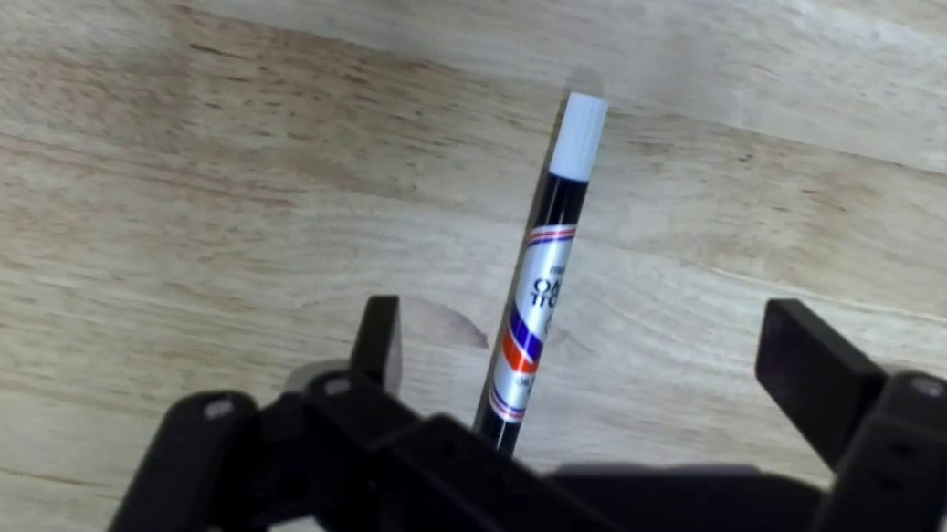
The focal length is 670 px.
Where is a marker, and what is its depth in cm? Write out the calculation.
Position in the image: (583, 122)
Edge pixels: (519, 266), (563, 278)
Size in pixels = sqrt((563 - 519)^2 + (278 - 266)^2) = 46 px
Real size: about 1.6 cm
Distance = focal length * real size / size in pixels = 670 * 1.6 / 46 = 23.3 cm
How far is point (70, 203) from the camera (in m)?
0.25
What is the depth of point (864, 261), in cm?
25.1
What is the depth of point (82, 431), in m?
0.28
